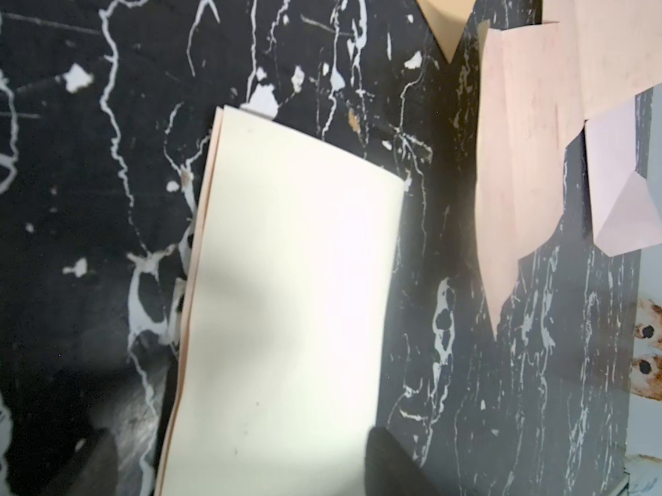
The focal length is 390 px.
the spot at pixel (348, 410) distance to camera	169 mm.
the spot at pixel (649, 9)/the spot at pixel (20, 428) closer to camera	The spot at pixel (20, 428).
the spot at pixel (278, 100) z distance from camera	128 mm.
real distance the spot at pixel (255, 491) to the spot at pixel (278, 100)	124 mm.
